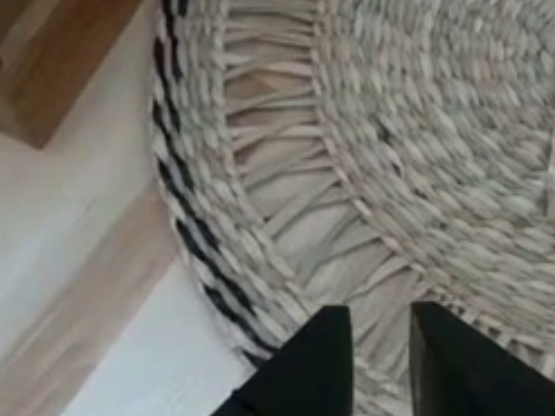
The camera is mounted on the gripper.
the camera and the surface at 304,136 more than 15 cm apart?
Yes.
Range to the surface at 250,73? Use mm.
293 mm.
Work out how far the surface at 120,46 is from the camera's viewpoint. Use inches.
12 in.
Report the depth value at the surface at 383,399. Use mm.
241 mm.
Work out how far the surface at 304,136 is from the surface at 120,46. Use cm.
9 cm.
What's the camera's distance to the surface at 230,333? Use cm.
25 cm.
